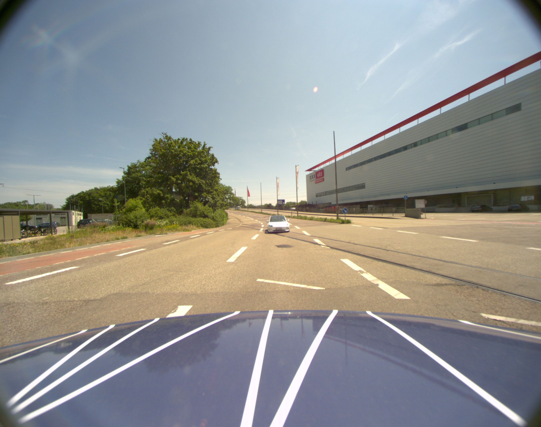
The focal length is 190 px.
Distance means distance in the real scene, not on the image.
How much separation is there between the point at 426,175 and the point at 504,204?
69.7 feet

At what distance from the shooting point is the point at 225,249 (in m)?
9.41

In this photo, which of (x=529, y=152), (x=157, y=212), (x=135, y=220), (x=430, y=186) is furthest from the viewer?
(x=430, y=186)

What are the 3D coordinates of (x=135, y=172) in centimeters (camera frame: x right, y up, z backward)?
(-3257, 1029, -4555)

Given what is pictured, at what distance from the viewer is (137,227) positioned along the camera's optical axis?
21.1 meters

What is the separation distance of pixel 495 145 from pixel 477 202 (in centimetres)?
1299

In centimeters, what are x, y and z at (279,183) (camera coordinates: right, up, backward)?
(228, 908, -5394)

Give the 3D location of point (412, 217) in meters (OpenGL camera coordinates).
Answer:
(19.63, -0.22, -26.38)

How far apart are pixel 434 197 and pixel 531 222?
48.1m

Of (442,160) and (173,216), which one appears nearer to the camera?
(173,216)

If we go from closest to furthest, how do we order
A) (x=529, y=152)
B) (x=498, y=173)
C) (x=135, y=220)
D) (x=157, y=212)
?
(x=135, y=220)
(x=157, y=212)
(x=529, y=152)
(x=498, y=173)

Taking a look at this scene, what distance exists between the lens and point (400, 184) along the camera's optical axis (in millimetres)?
66180

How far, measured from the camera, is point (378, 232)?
42.9 feet

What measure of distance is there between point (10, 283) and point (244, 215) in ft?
184

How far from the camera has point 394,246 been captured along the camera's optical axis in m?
8.31

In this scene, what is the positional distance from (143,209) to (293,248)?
2244 centimetres

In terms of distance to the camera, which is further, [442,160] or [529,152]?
[442,160]

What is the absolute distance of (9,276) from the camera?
18.4 feet

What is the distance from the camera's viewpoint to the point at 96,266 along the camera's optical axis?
6.57 m

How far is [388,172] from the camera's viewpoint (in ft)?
231

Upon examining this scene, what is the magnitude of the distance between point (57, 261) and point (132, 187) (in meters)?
42.5

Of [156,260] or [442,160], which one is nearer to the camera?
[156,260]

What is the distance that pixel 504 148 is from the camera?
41.8 m
